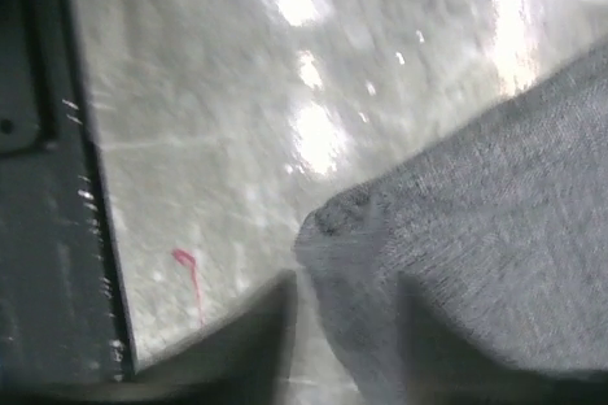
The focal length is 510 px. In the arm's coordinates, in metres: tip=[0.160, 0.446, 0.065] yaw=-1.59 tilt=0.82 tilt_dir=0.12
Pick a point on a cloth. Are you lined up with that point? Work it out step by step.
Cloth: pixel (581, 230)
Going straight down, the gripper lands at: (367, 262)
Gap right in the image: about 0.077 m
Gap up in the image: about 0.012 m
Image right, in the arm's axes = (cos(yaw), sin(yaw)) = (cos(-1.59), sin(-1.59)) = (-0.019, -1.000)
Image up, in the arm's axes = (-sin(yaw), cos(yaw)) = (1.000, -0.019)
Move = gap right * image right + gap up * image up = 0.077 * (-0.019, -1.000) + 0.012 * (1.000, -0.019) = (0.011, -0.077) m
Goal = tip + move = (0.160, 0.446) + (0.011, -0.077) = (0.171, 0.369) m
Distance to move = sqrt(0.011^2 + (-0.077)^2) = 0.078 m
Lined up (within 0.02 m)? 0.078 >= 0.02, so no
